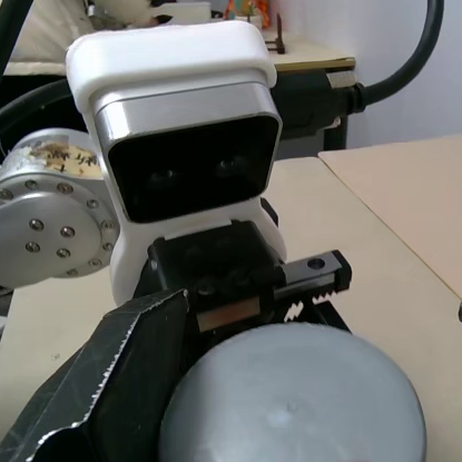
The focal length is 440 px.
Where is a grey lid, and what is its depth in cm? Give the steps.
Location: (290, 403)
Endpoints: (170, 402), (423, 425)
Size in the image = √((423 - 170)² + (425 - 402)²) = 254 px
Physical size ≈ 4.6 cm
Depth = focal length × physical size / size in the image = 440 × 4.6 / 254 = 8.0 cm
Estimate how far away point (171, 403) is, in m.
0.080
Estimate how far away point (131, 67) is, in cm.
9.4
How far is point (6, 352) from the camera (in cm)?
33.1
